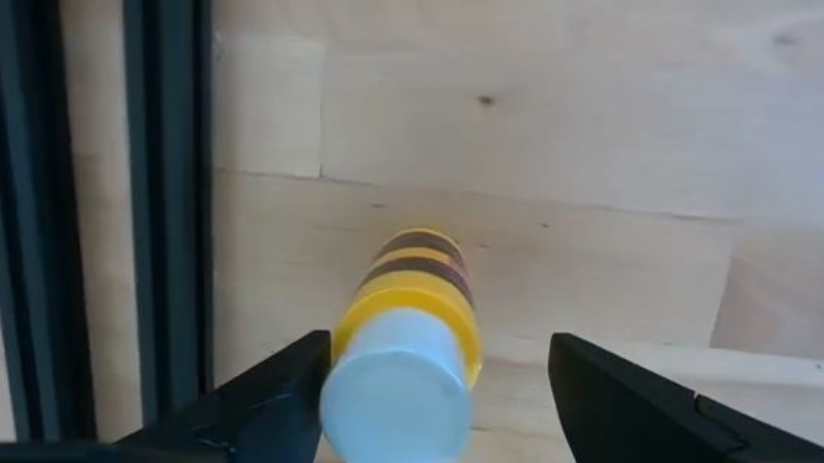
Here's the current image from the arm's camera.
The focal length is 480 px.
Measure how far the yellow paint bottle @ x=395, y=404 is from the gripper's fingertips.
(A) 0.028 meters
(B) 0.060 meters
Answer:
(A) 0.028 meters
